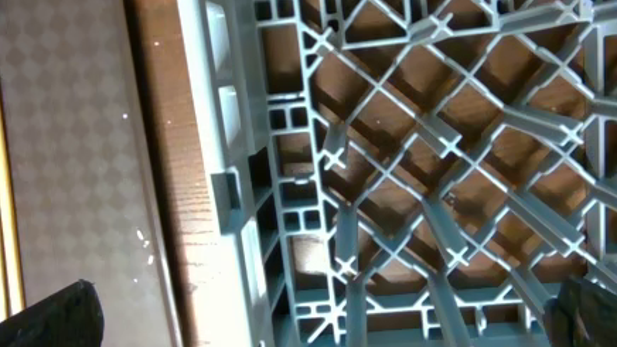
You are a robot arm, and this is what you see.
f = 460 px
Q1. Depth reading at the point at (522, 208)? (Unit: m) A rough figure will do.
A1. 0.27 metres

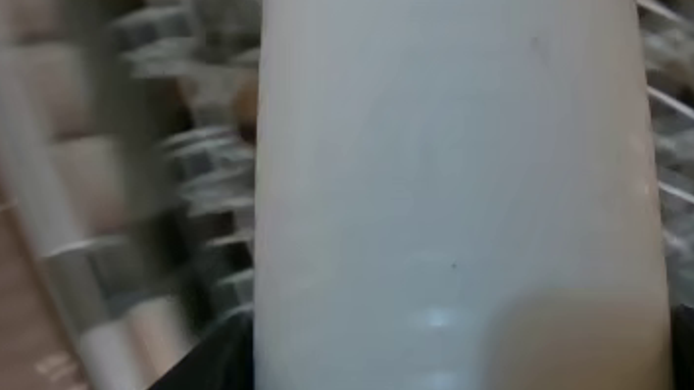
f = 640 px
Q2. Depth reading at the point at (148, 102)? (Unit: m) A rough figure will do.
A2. 0.33 metres

